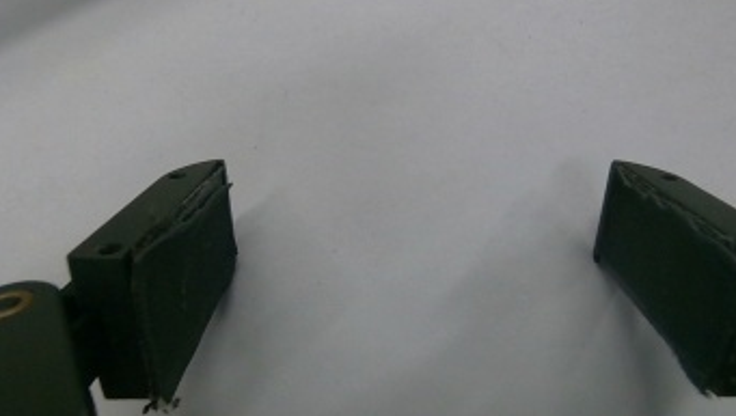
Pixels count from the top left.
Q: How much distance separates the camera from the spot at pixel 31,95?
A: The image puts the spot at pixel 31,95 at a depth of 12.4 cm.
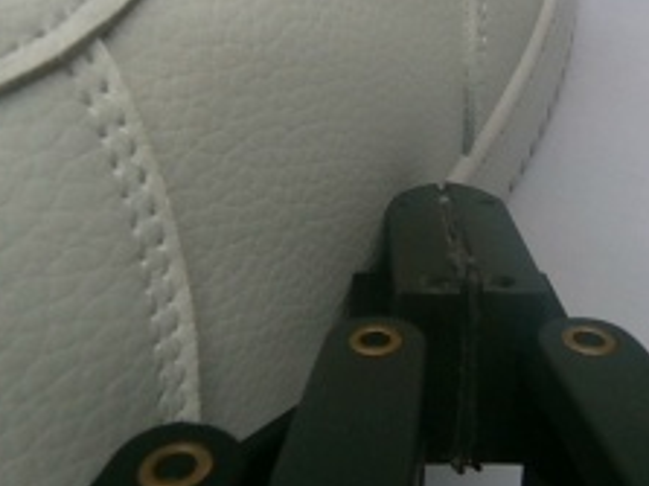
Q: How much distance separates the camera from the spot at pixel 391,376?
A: The image puts the spot at pixel 391,376 at a depth of 6.5 cm.
